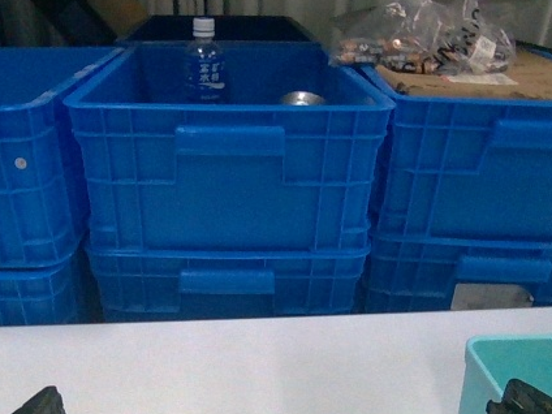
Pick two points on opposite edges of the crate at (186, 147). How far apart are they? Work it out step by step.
Real span ≈ 28.9 cm
Edges: (82, 147), (378, 147)
Apparent span = 378 - 82 = 296 px
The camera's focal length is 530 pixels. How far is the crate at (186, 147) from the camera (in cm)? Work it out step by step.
Distance = focal length · real span / apparent span = 530 · 28.9 / 296 = 51.7 cm
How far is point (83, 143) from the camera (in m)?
0.509
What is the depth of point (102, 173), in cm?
52.6
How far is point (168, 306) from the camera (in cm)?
60.9
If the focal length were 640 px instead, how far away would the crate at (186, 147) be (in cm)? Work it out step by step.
Distance = focal length · real span / apparent span = 640 · 28.9 / 296 = 62.5 cm
